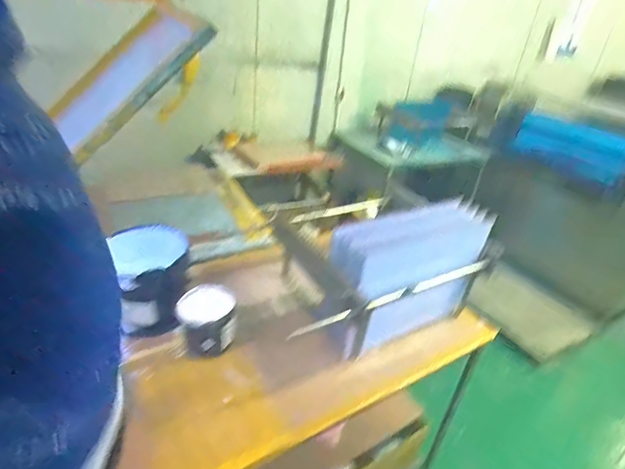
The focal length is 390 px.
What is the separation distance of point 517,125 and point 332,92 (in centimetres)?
112.5

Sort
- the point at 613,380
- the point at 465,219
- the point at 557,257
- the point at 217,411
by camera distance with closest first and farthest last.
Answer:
the point at 217,411, the point at 465,219, the point at 613,380, the point at 557,257

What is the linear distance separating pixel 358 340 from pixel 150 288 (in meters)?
0.488

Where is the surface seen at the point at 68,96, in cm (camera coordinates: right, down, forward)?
(-84.1, -47.5, 135.5)

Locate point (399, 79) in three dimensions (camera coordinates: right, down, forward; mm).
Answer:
(520, -930, 2361)

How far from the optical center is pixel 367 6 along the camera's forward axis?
6.696 feet

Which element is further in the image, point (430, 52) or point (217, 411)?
point (430, 52)

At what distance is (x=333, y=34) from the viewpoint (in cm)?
206.1

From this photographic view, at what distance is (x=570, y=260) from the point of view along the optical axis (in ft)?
6.913

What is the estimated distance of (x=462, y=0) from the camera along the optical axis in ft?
7.283

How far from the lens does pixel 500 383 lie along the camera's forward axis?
1967 millimetres

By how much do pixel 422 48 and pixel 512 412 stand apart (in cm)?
199.5

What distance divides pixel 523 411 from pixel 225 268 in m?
1.579

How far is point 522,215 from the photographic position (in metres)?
2.343

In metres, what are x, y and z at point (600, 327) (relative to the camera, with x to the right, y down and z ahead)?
(1.451, 0.467, 1.990)

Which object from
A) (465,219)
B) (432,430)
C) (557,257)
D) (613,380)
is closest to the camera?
(465,219)

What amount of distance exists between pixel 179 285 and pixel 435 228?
624 mm

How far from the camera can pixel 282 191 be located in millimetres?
2301

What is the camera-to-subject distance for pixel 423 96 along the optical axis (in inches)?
99.77

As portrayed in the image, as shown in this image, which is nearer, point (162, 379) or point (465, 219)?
point (162, 379)

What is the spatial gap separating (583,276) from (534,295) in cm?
25.5

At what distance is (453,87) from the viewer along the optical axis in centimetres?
247.0

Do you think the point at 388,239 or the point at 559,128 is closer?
the point at 388,239
